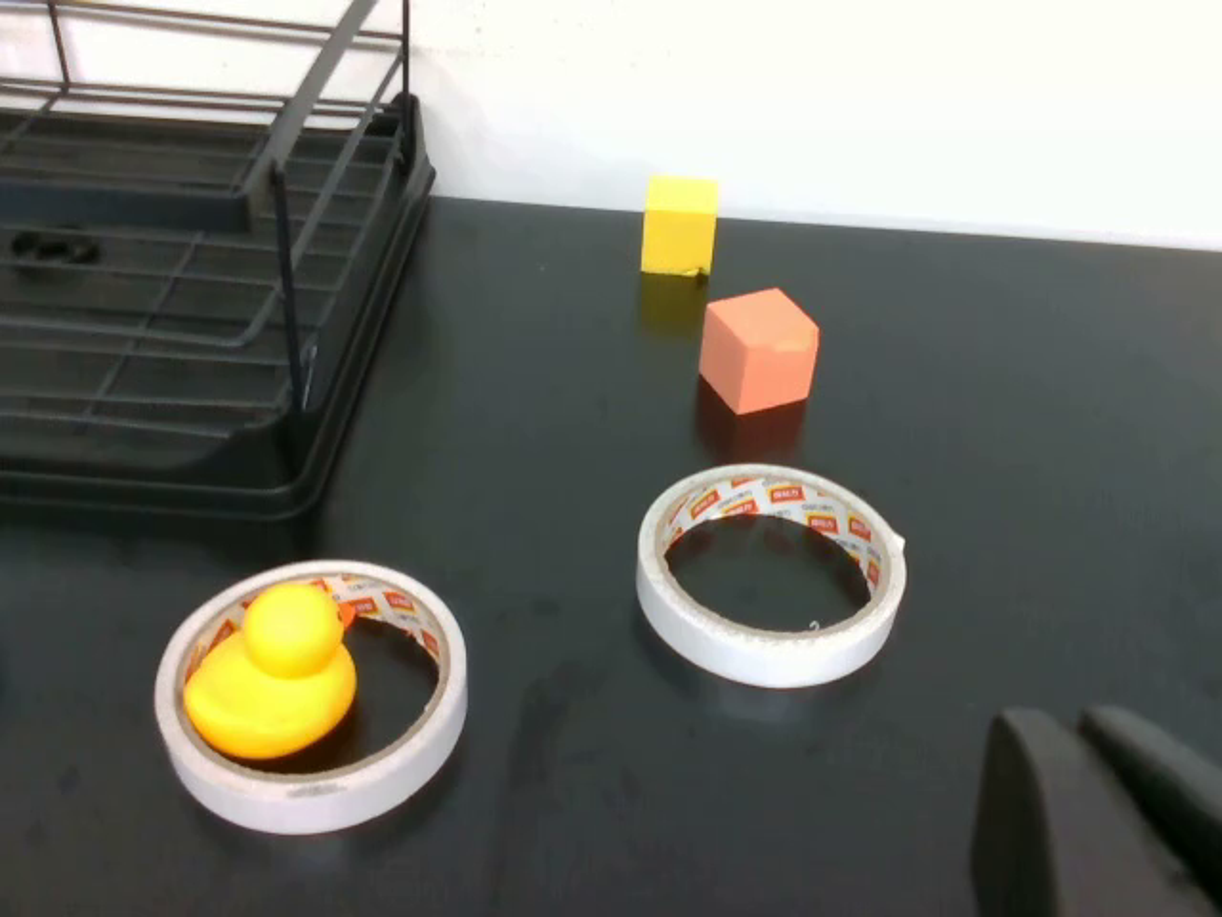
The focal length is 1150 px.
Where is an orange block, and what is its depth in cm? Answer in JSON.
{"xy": [760, 342], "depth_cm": 47.2}
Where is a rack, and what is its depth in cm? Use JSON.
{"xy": [201, 256], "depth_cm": 54.4}
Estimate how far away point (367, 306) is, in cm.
51.2
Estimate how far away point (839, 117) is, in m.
0.612
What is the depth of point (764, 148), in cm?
62.4
